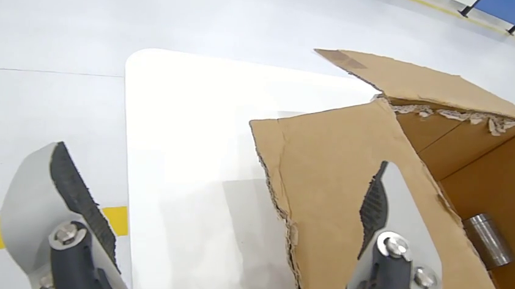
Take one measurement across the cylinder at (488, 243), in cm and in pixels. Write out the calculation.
Physical span ~ 7.1 cm
Edge pixels: (472, 216), (502, 266)
Span in the image = sqrt((502 - 472)**2 + (266 - 216)**2) = 58 px
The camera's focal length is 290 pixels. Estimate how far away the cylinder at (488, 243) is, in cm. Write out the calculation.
Distance = focal length * physical span / span in the image = 290 * 7.1 / 58 = 35.5 cm
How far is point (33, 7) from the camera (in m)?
1.29
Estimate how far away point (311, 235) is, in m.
0.19
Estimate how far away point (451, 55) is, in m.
3.02
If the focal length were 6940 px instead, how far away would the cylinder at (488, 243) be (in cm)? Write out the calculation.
Distance = focal length * physical span / span in the image = 6940 * 7.1 / 58 = 849.6 cm
